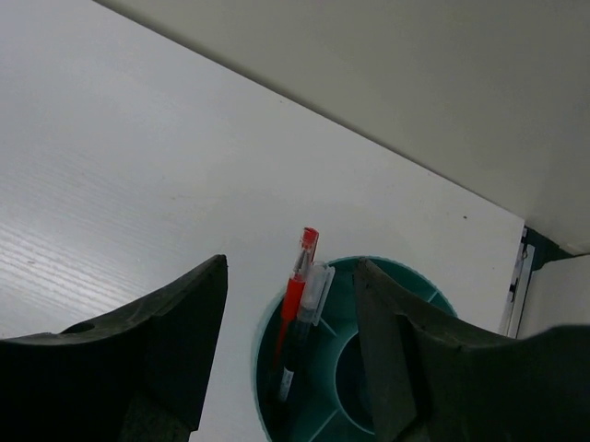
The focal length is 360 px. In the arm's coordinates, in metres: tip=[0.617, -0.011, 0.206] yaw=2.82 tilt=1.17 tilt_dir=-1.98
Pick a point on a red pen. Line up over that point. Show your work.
Red pen: pixel (295, 296)
Going straight down, the gripper lands at: (255, 298)
Offset right in the picture ~ 0.017 m
Offset up in the picture ~ -0.006 m
Picture right, in the arm's axes = (cos(yaw), sin(yaw)) = (cos(2.82), sin(2.82)) = (-0.949, 0.316)
Picture up, in the arm's axes = (-sin(yaw), cos(yaw)) = (-0.316, -0.949)
Move = offset right * picture right + offset up * picture up = 0.017 * (-0.949, 0.316) + (-0.006) * (-0.316, -0.949) = (-0.014, 0.011) m
New position = tip + move = (0.617, -0.011) + (-0.014, 0.011) = (0.603, 0.000) m
Length of the move = sqrt((-0.014)**2 + 0.011**2) = 0.018 m
Lined up to begin with (within 0.02 m)? 0.018 < 0.02, so yes
